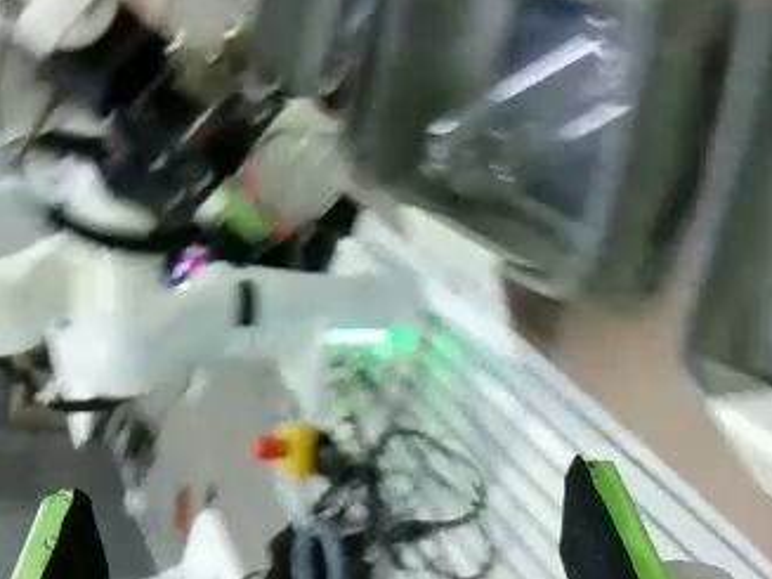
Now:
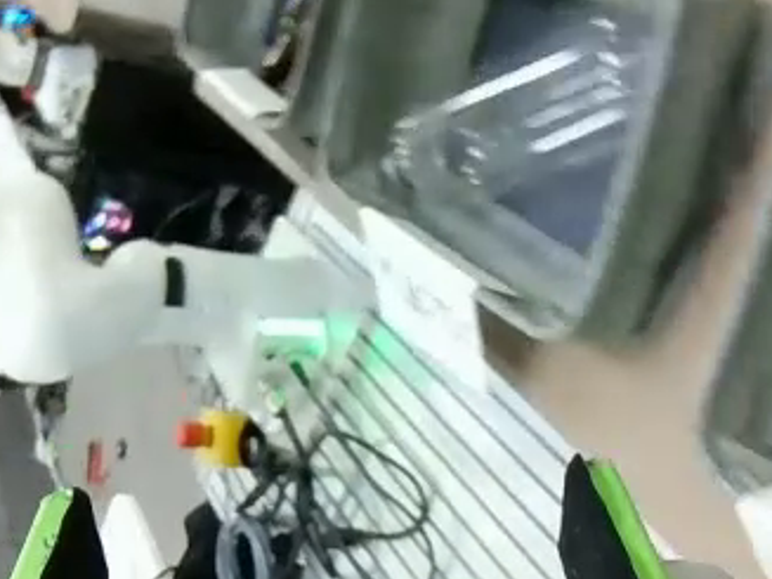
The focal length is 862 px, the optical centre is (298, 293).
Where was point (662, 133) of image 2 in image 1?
[647, 109]
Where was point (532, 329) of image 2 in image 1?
[546, 289]
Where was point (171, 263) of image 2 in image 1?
[244, 285]
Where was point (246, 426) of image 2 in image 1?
[319, 437]
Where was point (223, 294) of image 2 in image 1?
[292, 310]
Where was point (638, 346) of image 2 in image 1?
[651, 307]
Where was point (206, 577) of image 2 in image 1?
out of view
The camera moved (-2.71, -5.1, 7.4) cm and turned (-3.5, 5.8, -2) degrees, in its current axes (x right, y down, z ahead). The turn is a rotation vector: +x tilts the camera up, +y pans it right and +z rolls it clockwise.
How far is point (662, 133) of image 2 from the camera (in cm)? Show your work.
Same point in image 1: (647, 109)
Lens distortion: too large to triangulate
Depth by eye ≈ 39.8 cm
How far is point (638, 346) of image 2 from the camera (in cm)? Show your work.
Same point in image 1: (651, 307)
Lens distortion: too large to triangulate
Depth by eye ≈ 49.8 cm
